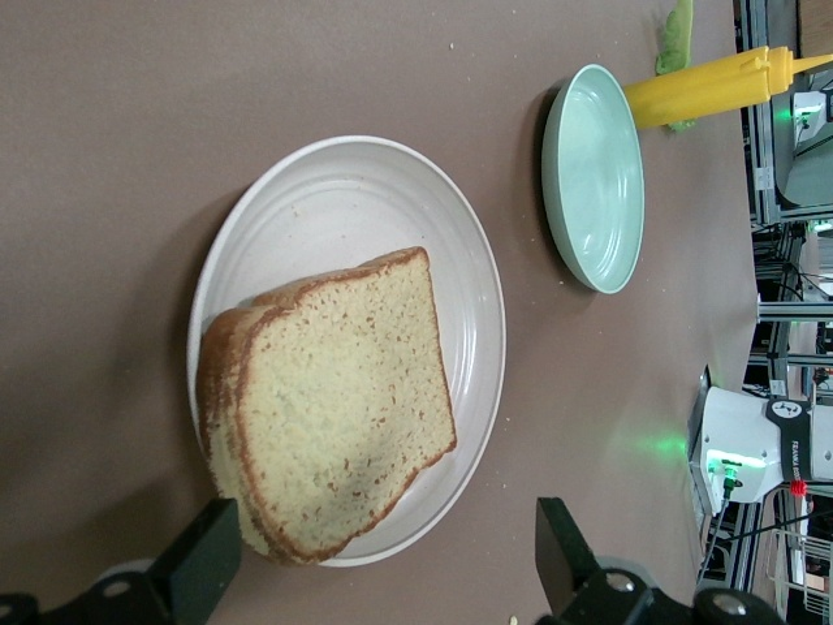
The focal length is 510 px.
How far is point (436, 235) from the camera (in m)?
0.294
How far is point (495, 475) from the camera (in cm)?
37.0
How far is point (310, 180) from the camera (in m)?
0.228
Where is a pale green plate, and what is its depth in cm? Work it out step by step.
Pixel: (591, 159)
Endpoints: (592, 65), (592, 288)
Apparent span = 288 - 65 = 223 px
Physical span ≈ 19.3 cm
Distance from the camera = focal length × physical span / apparent span = 510 × 19.3 / 223 = 44.1 cm
